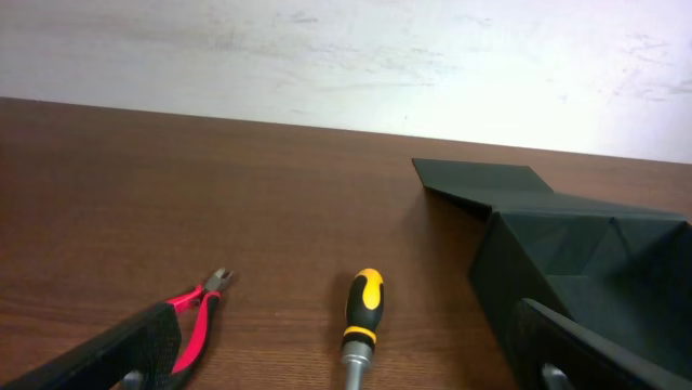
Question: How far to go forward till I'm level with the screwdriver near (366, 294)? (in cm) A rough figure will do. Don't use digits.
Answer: Fifteen centimetres

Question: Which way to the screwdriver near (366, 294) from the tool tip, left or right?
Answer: Right

